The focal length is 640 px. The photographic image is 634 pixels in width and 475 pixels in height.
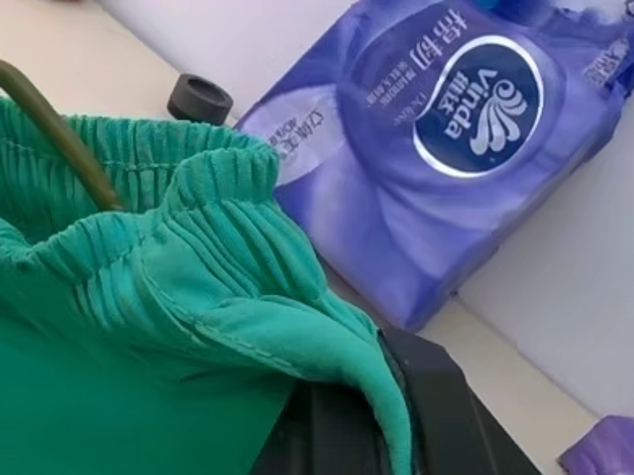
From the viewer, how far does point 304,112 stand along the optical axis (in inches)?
22.08

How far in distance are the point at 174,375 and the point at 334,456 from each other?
35 mm

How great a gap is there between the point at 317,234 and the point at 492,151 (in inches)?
6.08

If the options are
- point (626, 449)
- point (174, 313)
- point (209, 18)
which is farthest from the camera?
point (209, 18)

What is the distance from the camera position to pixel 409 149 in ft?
1.747

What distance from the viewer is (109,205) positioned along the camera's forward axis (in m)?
0.095

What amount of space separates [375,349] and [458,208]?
45.1 centimetres

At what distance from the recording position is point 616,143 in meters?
0.579

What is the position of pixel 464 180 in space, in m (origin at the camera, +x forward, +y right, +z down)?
(0.516, 0.117, -0.044)

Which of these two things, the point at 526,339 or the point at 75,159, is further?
the point at 526,339

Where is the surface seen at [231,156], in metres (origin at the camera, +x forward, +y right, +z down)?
(0.087, -0.012, -0.011)

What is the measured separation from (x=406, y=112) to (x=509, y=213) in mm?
120

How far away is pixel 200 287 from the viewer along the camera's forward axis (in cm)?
8.1

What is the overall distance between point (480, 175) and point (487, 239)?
2.03 inches

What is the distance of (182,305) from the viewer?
0.079 metres

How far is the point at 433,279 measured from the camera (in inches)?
19.72

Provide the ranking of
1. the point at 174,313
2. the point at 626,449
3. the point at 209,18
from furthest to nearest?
the point at 209,18 > the point at 626,449 > the point at 174,313

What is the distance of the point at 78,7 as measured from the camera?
77.6cm

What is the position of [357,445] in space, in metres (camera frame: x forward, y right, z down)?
(0.066, 0.004, 0.022)

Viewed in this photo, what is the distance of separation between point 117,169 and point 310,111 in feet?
1.551

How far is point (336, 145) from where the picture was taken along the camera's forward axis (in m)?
0.546

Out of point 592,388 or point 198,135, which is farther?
point 592,388

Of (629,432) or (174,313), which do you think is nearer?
(174,313)
